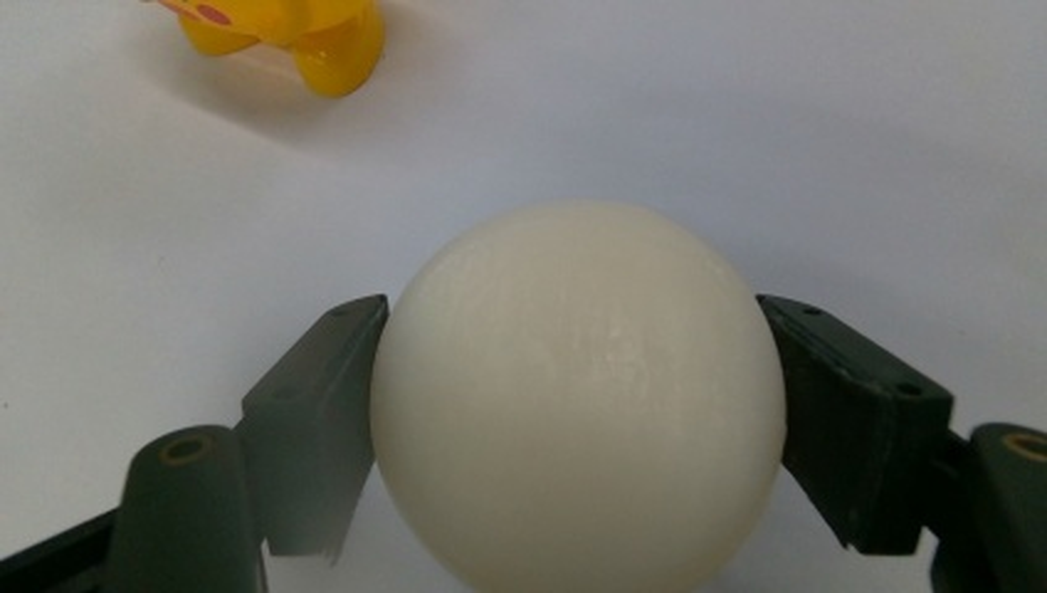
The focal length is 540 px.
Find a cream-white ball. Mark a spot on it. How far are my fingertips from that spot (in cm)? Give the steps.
Where the fingertips would meet: pixel (565, 327), depth: about 11.2 cm
Cream-white ball: pixel (579, 396), depth: about 7.1 cm
Ahead = object depth - fingertip depth = 7.1 - 11.2 = -4.1 cm
Right of the fingertips: about -0.1 cm
Down from the fingertips: about 0.7 cm
Straight-line distance = sqrt(ahead^2 + right^2 + down^2) = sqrt((-4.1)^2 + (-0.1)^2 + 0.7^2) = 4.2 cm
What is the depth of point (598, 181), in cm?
17.8
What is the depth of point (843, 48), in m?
0.186
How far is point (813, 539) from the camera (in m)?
0.133
